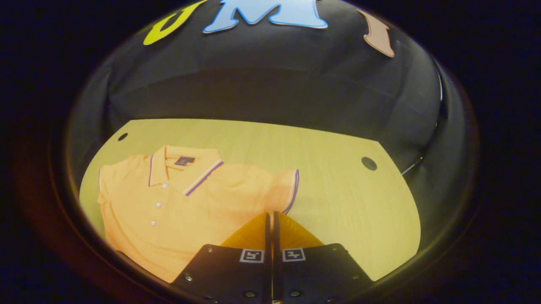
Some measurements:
[request] Please compute the straight-line distance between the shirt at pixel (177,202) and the point at (360,210).
(A) 19.6cm
(B) 6.9cm
(C) 33.0cm
(D) 11.7cm
[reply] C
[request] Please compute the straight-line distance between the point at (270,173) and the point at (370,81).
(A) 46.0cm
(B) 21.9cm
[reply] A
[request] Please compute the straight-line distance between the point at (177,99) and the point at (312,70).
(A) 389.8cm
(B) 95.1cm
(C) 47.0cm
(D) 192.5cm
[reply] C
